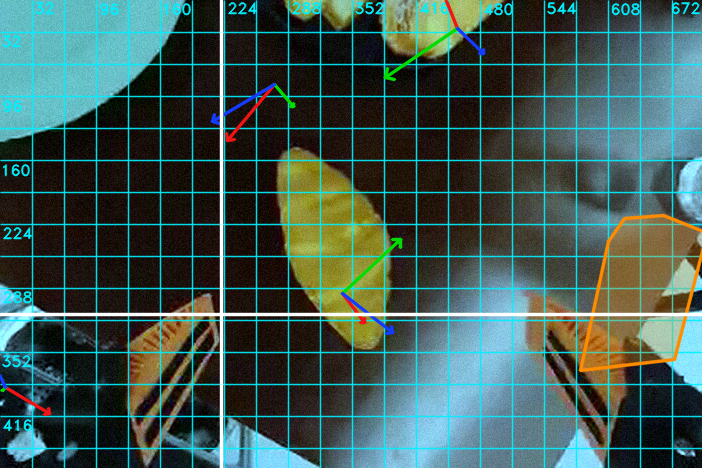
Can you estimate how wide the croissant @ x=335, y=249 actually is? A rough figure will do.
66 millimetres

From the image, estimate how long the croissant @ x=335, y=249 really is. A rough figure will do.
129 millimetres

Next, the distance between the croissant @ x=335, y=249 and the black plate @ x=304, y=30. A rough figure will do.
146 millimetres

